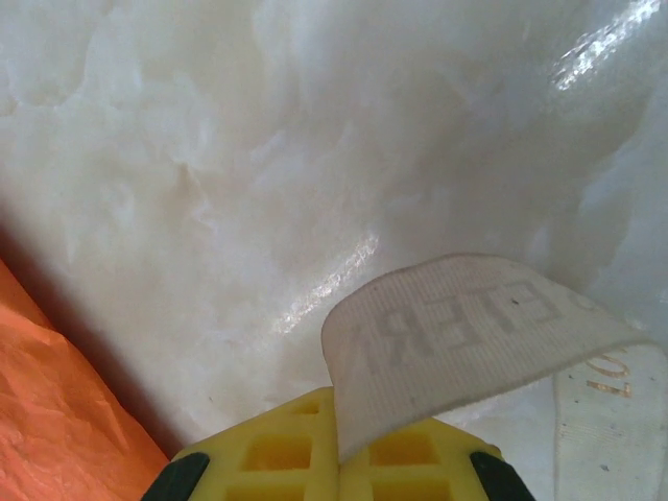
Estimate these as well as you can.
What depth does the camera see point (399,138) at, in millimeters? The depth is 105 mm.
What depth does the camera see point (585,380) at, in millimeters? The depth is 109 mm.
What depth does the camera see point (16,227) at, in millimeters? The depth is 163 mm.
What depth does the camera see point (506,367) at, in millimeters? The depth is 65 mm.
What depth does the camera see point (279,408) at, in millimeters? The depth is 80 mm.
